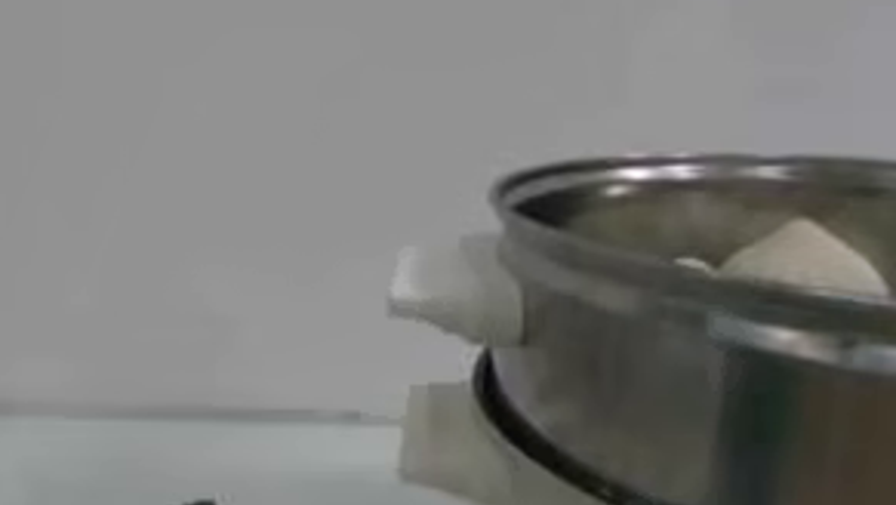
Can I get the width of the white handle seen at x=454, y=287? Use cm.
4 centimeters
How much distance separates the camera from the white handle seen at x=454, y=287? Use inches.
13 inches
